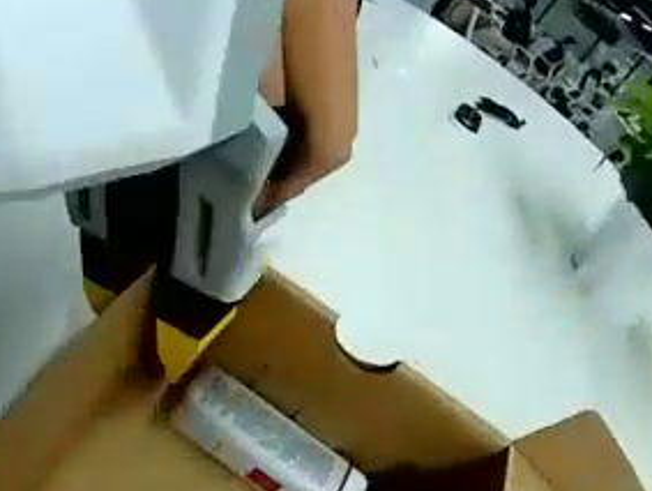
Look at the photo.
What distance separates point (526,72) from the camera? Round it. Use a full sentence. Point (526,72) has a depth from the camera of 408 cm.
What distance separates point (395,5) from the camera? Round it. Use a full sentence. Point (395,5) has a depth from the camera of 132 cm.
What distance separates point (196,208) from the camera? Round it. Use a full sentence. Point (196,208) has a depth from the camera of 13 cm.
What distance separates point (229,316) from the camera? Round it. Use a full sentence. Point (229,316) has a depth from the camera of 17 cm.
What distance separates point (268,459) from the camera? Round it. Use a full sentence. Point (268,459) has a depth from the camera of 19 cm.
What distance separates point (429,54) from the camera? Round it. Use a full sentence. Point (429,54) has a depth from the camera of 103 cm.
